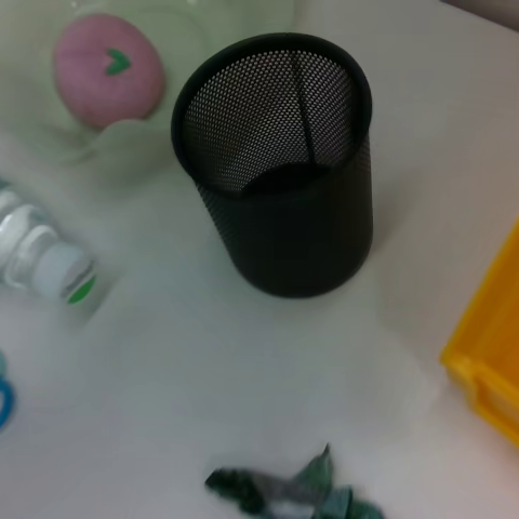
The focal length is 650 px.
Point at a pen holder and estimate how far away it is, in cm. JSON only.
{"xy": [288, 205], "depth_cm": 26.0}
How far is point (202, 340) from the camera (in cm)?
34.4
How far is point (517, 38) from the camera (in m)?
0.389
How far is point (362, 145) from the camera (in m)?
0.260
